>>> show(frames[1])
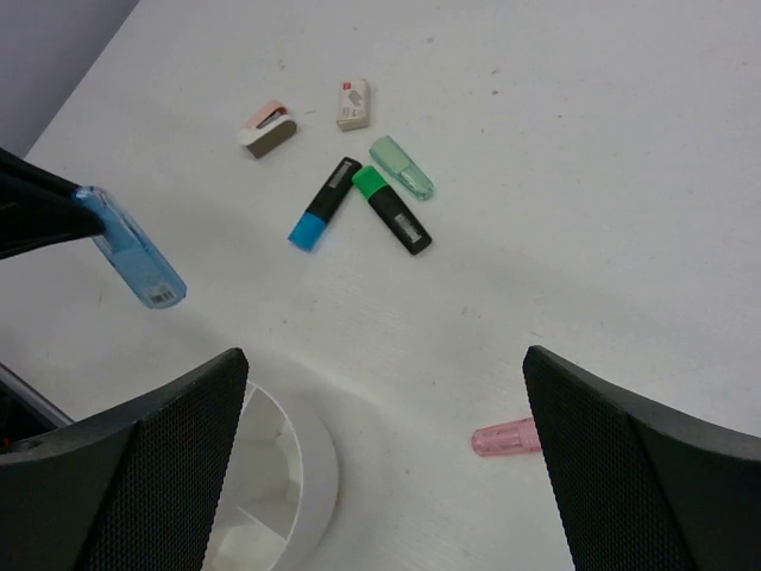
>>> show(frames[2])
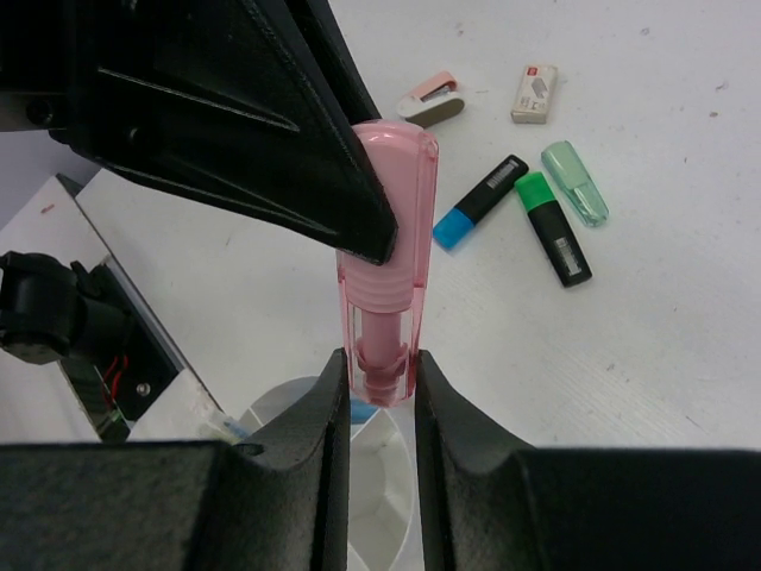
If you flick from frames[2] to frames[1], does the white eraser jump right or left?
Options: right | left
left
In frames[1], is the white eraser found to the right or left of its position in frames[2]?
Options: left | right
left
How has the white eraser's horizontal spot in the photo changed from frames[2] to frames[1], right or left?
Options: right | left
left
